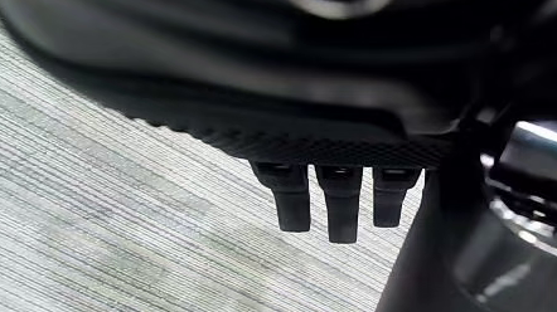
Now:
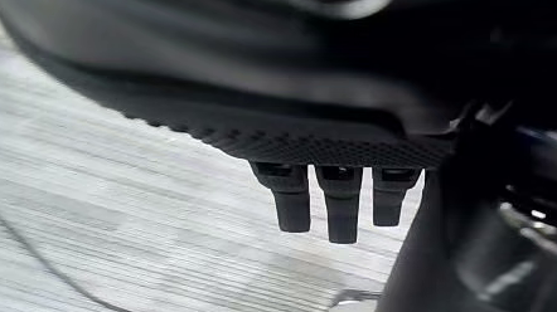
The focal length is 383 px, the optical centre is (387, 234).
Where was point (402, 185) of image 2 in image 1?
on the gripper
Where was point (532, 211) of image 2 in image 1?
on the gripper
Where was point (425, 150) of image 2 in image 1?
on the gripper
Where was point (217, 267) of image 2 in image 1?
[7, 138]
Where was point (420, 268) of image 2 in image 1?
on the gripper
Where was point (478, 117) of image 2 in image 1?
on the gripper
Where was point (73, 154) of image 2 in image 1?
out of view
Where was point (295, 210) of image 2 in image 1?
on the gripper
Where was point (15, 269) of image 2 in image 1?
out of view
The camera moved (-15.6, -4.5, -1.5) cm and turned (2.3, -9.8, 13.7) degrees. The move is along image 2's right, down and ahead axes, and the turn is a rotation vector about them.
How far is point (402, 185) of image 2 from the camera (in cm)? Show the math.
Match in image 1: it moves with the camera, so can't triangulate
Depth by eye ~ 12.5 cm
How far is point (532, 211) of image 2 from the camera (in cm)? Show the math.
Match in image 1: it moves with the camera, so can't triangulate
Depth by eye ~ 5.9 cm
